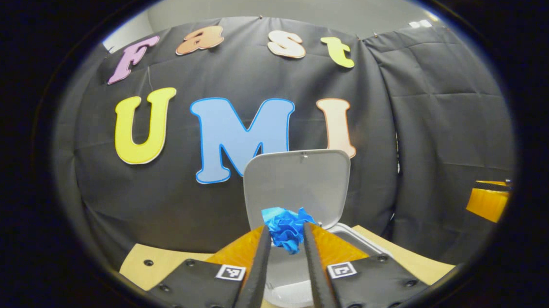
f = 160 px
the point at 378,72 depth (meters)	0.629
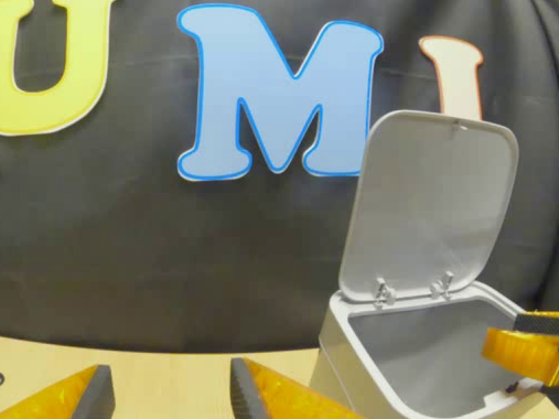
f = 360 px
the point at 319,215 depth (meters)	0.576
